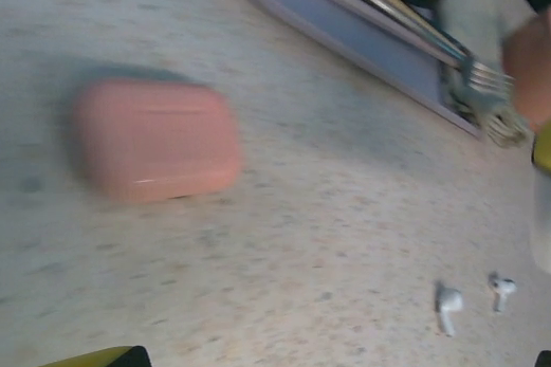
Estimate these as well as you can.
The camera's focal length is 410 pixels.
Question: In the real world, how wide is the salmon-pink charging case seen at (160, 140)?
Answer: 58mm

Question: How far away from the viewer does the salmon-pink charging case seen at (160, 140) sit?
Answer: 145mm

